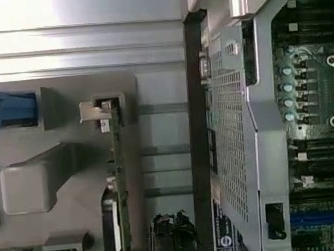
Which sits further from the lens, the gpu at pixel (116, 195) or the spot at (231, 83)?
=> gpu at pixel (116, 195)
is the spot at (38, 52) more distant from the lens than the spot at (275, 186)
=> Yep.
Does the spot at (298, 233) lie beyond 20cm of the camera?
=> Yep.
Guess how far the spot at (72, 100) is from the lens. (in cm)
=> 36.6
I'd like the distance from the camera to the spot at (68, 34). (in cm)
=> 36.7
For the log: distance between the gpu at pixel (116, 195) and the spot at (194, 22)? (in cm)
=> 16.7
